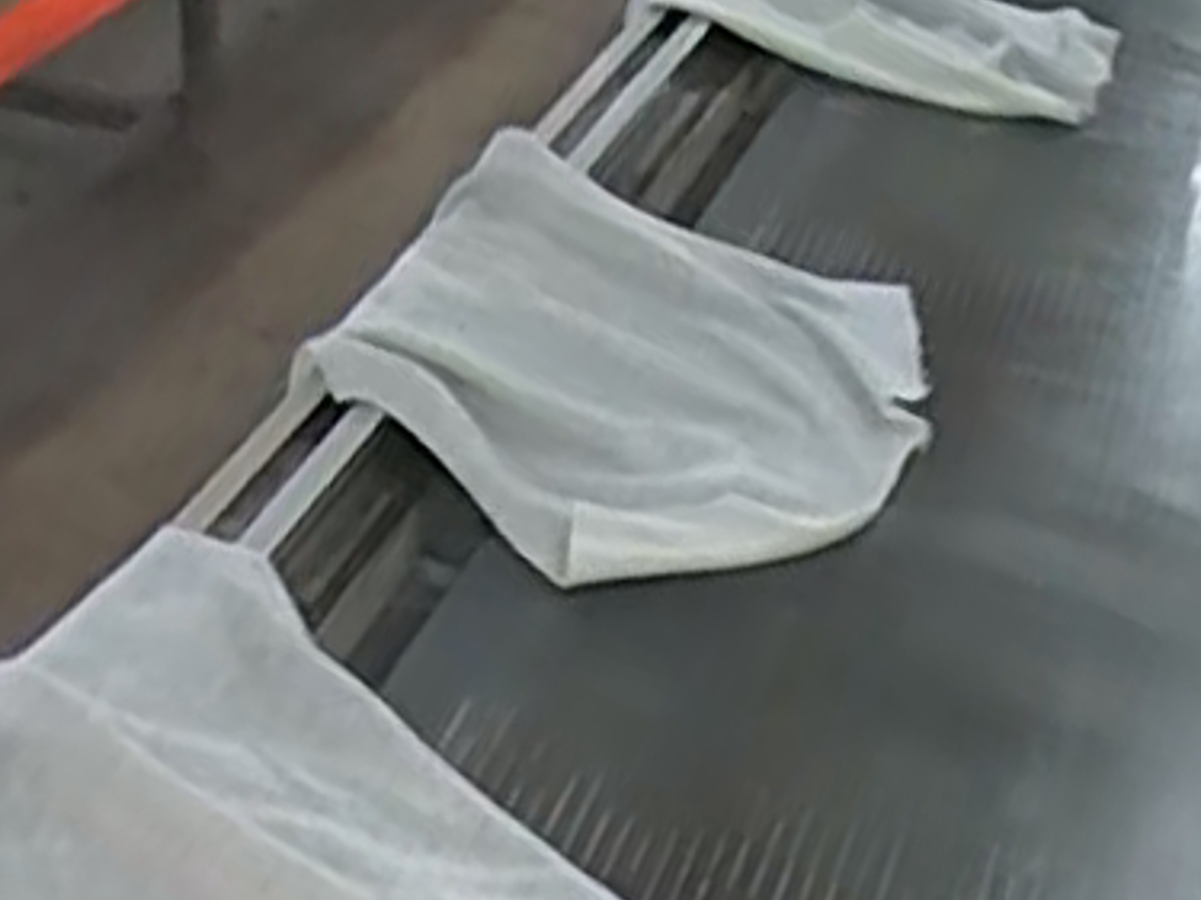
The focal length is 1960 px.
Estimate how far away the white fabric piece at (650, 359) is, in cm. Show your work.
Opposite edges: (450, 185), (873, 521)
Real span: about 29.5 cm
Span in pixels = sqrt((873 - 450)^2 + (521 - 185)^2) = 540 px
Depth = focal length * real span / span in pixels = 1960 * 29.5 / 540 = 107.1 cm
